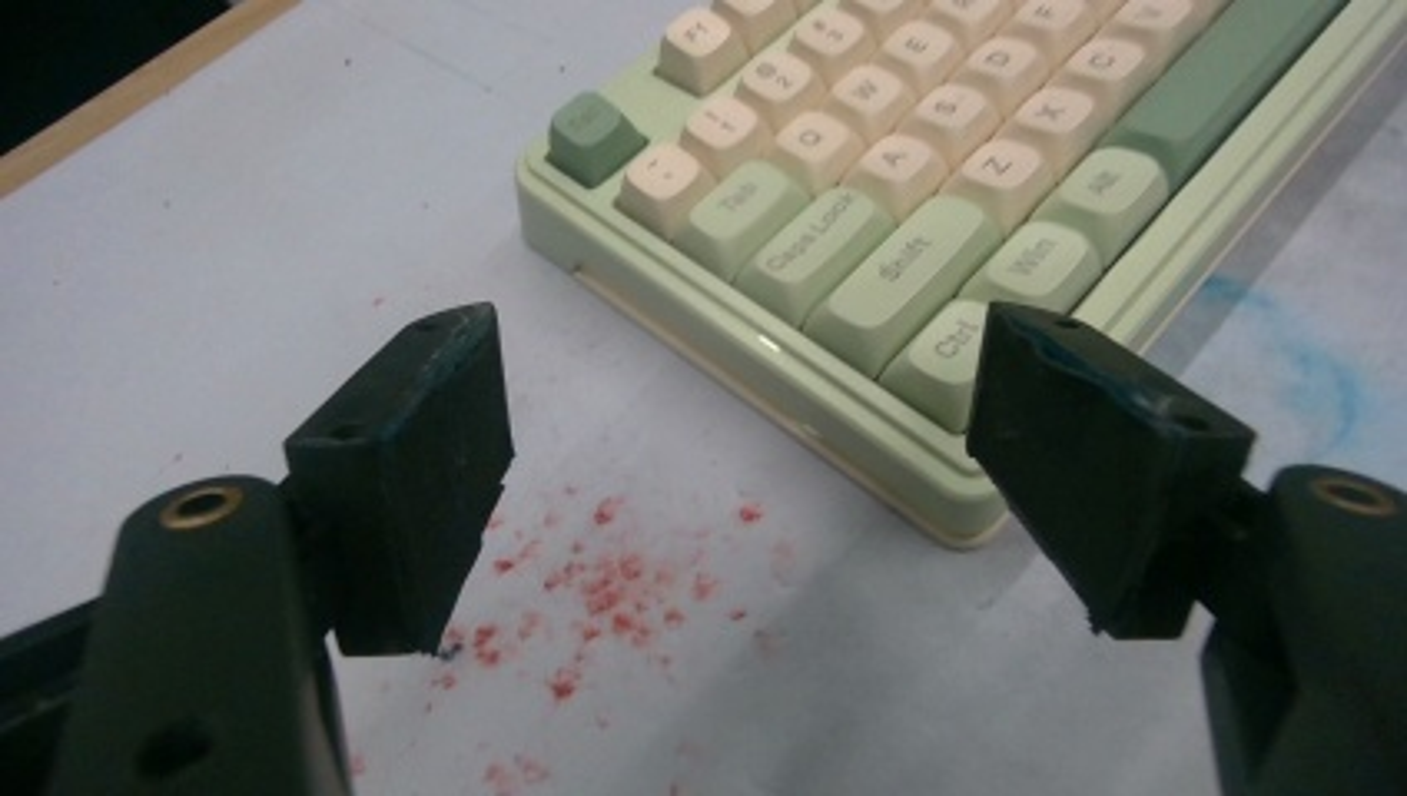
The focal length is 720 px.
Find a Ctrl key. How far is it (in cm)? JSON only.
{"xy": [592, 137], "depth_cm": 16.8}
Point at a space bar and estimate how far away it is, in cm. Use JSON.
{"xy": [1176, 124], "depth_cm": 14.3}
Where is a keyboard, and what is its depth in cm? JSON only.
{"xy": [851, 167], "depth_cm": 16.0}
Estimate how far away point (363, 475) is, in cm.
7.1
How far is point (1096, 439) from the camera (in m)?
0.080
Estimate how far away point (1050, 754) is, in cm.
11.7
